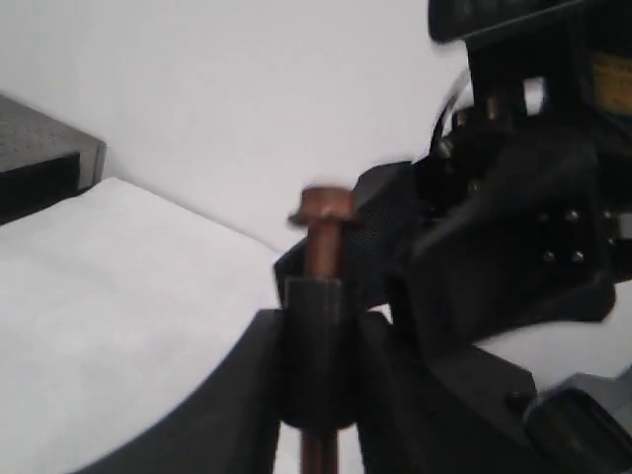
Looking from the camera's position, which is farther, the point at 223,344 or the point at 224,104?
the point at 224,104

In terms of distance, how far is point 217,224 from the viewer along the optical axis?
800mm

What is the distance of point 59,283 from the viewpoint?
22.36 inches

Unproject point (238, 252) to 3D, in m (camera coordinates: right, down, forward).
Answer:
(-0.121, 0.056, 0.752)

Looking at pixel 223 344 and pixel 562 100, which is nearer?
pixel 562 100

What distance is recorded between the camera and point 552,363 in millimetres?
741

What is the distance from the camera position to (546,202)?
13.7cm

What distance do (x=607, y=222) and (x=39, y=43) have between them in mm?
853

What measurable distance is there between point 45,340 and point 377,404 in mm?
503

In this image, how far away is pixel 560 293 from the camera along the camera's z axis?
12.1 centimetres

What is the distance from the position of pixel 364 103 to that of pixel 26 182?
1.579ft

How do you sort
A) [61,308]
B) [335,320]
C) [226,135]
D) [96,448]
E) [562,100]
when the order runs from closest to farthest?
[335,320]
[562,100]
[96,448]
[61,308]
[226,135]

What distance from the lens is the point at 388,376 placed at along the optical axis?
8.5 cm

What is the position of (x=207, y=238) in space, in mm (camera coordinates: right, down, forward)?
(-169, 35, 756)

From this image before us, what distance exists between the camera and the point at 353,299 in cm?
11.2

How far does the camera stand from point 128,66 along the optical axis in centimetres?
74.5

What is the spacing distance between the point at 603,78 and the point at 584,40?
0.045ft
